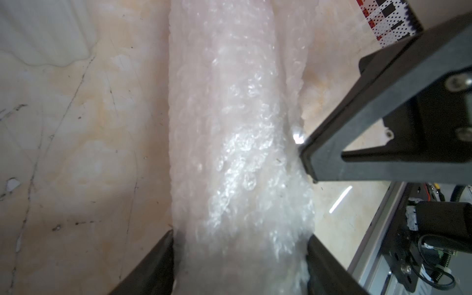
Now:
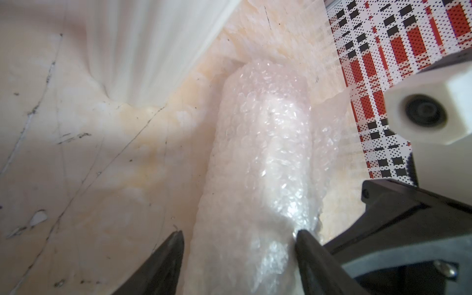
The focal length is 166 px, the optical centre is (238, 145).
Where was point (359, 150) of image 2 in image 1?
[372, 39]
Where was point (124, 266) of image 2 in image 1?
[111, 206]
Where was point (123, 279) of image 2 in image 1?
[115, 215]
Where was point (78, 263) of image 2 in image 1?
[66, 211]
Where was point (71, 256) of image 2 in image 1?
[57, 207]
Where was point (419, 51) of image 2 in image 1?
out of view
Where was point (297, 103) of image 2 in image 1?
out of view
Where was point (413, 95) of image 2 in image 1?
moved
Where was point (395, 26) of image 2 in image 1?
out of view
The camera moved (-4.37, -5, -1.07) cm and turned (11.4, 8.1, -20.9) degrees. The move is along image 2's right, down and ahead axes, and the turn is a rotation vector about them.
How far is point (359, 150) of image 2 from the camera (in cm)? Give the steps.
Match in image 1: (372, 39)
Lens distortion: small, but non-square pixels can throw off triangulation
Depth: about 45.4 cm
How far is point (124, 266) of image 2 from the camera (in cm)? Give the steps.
Match in image 1: (111, 206)
Lens distortion: small, but non-square pixels can throw off triangulation
Depth: about 10.8 cm
